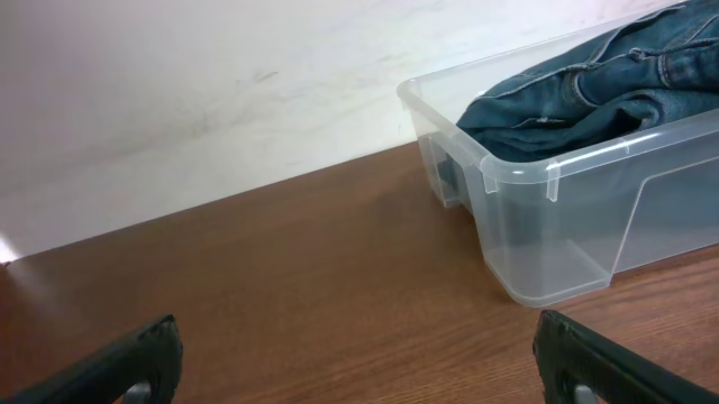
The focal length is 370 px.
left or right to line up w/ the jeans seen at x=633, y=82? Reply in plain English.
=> In the photo, the jeans seen at x=633, y=82 is found to the right of the gripper.
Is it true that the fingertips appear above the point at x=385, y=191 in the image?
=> No.
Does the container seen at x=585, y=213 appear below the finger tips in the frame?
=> No.
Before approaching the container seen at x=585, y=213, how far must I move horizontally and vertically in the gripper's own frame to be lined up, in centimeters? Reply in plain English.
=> To line the gripper up with the container seen at x=585, y=213 in its own frame, it should move 14.9 centimeters to the right and 3.9 centimeters down.
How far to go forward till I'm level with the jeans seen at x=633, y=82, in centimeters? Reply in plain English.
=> Looking down the gripper's axis, the fingertips are behind the jeans seen at x=633, y=82 by 16.0 centimeters.
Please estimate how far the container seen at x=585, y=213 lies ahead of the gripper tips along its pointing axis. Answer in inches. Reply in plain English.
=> The remaining forward travel before the fingers are even with the container seen at x=585, y=213 is 5.5 inches.
